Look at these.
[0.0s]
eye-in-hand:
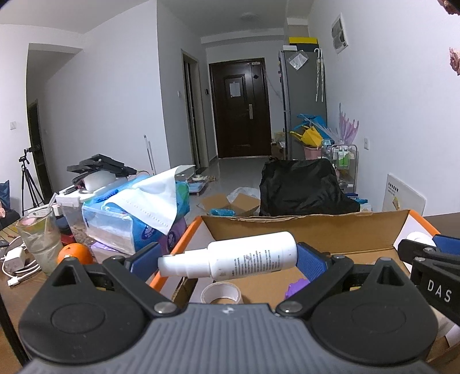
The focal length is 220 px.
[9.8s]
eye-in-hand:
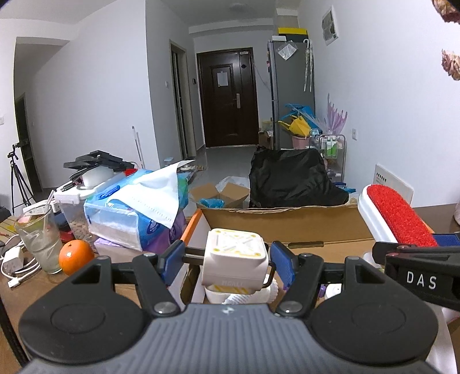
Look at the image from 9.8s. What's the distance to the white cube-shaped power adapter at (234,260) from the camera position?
125 mm.
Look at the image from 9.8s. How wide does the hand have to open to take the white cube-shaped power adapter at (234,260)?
40 mm.
